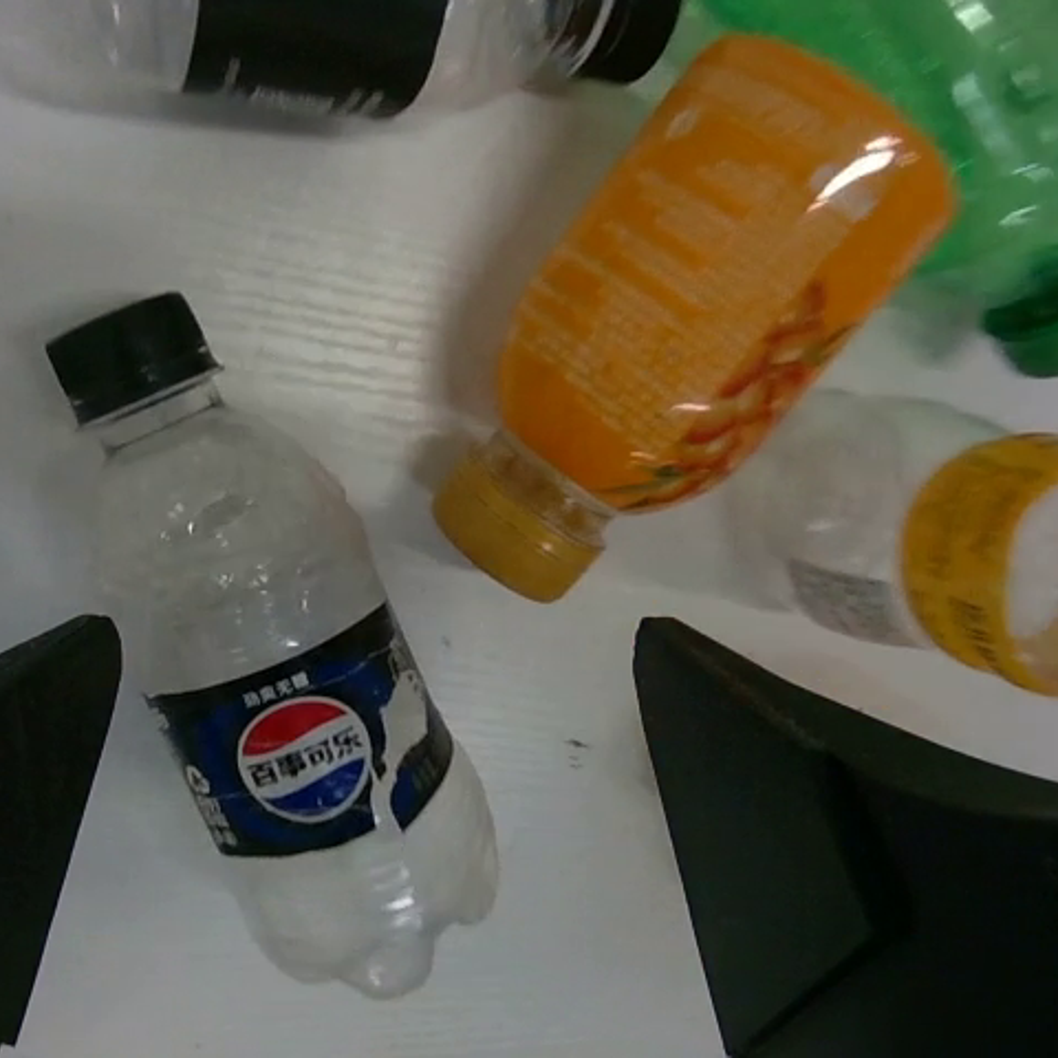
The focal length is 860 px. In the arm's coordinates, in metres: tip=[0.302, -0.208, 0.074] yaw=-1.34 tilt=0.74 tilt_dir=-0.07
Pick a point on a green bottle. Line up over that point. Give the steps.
Green bottle: pixel (1001, 78)
Going straight down, the gripper lands at: (350, 607)
Error right in the image ≈ 0.144 m
Error up in the image ≈ 0.108 m
Image right, in the arm's axes = (cos(yaw), sin(yaw)) = (cos(-1.34), sin(-1.34)) = (0.229, -0.973)
Image up, in the arm's axes = (-sin(yaw), cos(yaw)) = (0.973, 0.229)
Move = error right * image right + error up * image up = 0.144 * (0.229, -0.973) + 0.108 * (0.973, 0.229) = (0.138, -0.115) m
Goal = tip + move = (0.302, -0.208) + (0.138, -0.115) = (0.440, -0.323) m
Distance to move = sqrt(0.138^2 + (-0.115)^2) = 0.180 m
Lined up already (within 0.02 m)? 0.180 >= 0.02, so no
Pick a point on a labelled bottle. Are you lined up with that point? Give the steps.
Labelled bottle: pixel (336, 787)
Going straight down, the gripper lands at: (350, 607)
Error right in the image ≈ -0.006 m
Error up in the image ≈ -0.034 m
Image right, in the arm's axes = (cos(yaw), sin(yaw)) = (cos(-1.34), sin(-1.34)) = (0.229, -0.973)
Image up, in the arm's axes = (-sin(yaw), cos(yaw)) = (0.973, 0.229)
Move = error right * image right + error up * image up = -0.006 * (0.229, -0.973) + (-0.034) * (0.973, 0.229) = (-0.034, -0.002) m
Goal = tip + move = (0.302, -0.208) + (-0.034, -0.002) = (0.268, -0.210) m
Distance to move = sqrt((-0.034)^2 + (-0.002)^2) = 0.034 m
Lined up (within 0.02 m)? 0.034 >= 0.02, so no
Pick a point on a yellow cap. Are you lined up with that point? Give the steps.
Yellow cap: pixel (492, 512)
Going straight down, the gripper lands at: (350, 607)
Error right in the image ≈ 0.034 m
Error up in the image ≈ 0.016 m
Image right, in the arm's axes = (cos(yaw), sin(yaw)) = (cos(-1.34), sin(-1.34)) = (0.229, -0.973)
Image up, in the arm's axes = (-sin(yaw), cos(yaw)) = (0.973, 0.229)
Move = error right * image right + error up * image up = 0.034 * (0.229, -0.973) + 0.016 * (0.973, 0.229) = (0.023, -0.029) m
Goal = tip + move = (0.302, -0.208) + (0.023, -0.029) = (0.325, -0.237) m
Distance to move = sqrt(0.023^2 + (-0.029)^2) = 0.037 m
Lined up (within 0.02 m)? 0.037 >= 0.02, so no
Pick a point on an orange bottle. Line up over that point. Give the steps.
Orange bottle: pixel (776, 199)
Going straight down, the gripper lands at: (350, 607)
Error right in the image ≈ 0.075 m
Error up in the image ≈ 0.076 m
Image right, in the arm's axes = (cos(yaw), sin(yaw)) = (cos(-1.34), sin(-1.34)) = (0.229, -0.973)
Image up, in the arm's axes = (-sin(yaw), cos(yaw)) = (0.973, 0.229)
Move = error right * image right + error up * image up = 0.075 * (0.229, -0.973) + 0.076 * (0.973, 0.229) = (0.091, -0.056) m
Goal = tip + move = (0.302, -0.208) + (0.091, -0.056) = (0.393, -0.264) m
Distance to move = sqrt(0.091^2 + (-0.056)^2) = 0.107 m
Lined up already (within 0.02 m)? 0.107 >= 0.02, so no
